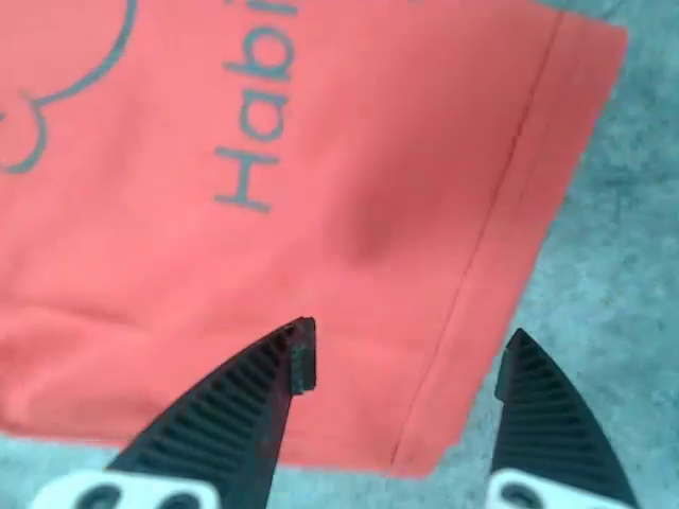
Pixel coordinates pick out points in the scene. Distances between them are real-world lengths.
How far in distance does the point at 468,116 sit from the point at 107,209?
0.360 ft

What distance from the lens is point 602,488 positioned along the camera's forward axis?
0.075m

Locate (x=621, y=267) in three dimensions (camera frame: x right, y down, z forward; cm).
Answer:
(8.5, 0.4, 15.1)

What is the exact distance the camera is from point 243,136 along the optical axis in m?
0.130

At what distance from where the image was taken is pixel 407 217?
14.1 cm

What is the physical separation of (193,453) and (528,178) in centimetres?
10.7

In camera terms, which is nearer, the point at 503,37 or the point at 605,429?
the point at 503,37

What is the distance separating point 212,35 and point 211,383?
88 millimetres

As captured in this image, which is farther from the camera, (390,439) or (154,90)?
(390,439)

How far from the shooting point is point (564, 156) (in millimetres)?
134

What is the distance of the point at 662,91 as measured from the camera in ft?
0.422

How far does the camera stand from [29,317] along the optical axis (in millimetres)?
163

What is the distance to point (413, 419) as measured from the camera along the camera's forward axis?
0.592ft

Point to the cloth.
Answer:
(350,171)

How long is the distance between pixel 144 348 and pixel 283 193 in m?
0.075

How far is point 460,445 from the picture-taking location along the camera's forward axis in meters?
0.186

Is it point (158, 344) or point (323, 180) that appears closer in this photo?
point (323, 180)

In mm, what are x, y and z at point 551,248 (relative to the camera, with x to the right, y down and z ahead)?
(63, -2, 149)
